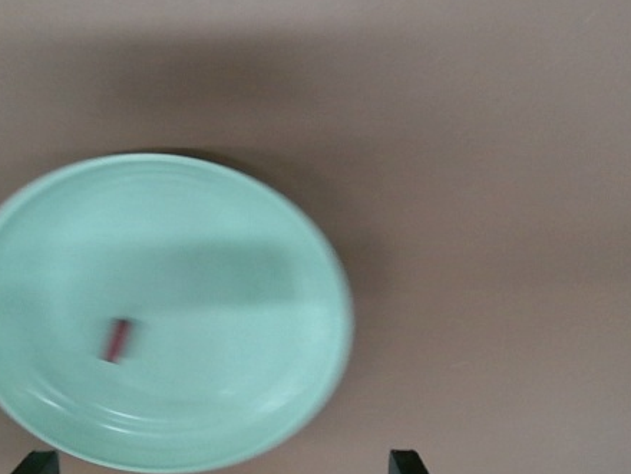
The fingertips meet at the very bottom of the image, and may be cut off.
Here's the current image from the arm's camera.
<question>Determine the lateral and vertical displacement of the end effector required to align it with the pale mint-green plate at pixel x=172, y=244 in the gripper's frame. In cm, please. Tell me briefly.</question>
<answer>Move the gripper 4cm to the left and 5cm up.</answer>
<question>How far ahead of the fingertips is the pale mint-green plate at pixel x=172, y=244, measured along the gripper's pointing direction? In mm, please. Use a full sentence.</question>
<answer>Counting only the direction the gripper points, the pale mint-green plate at pixel x=172, y=244 is ahead of the jaw tips by 130mm.</answer>
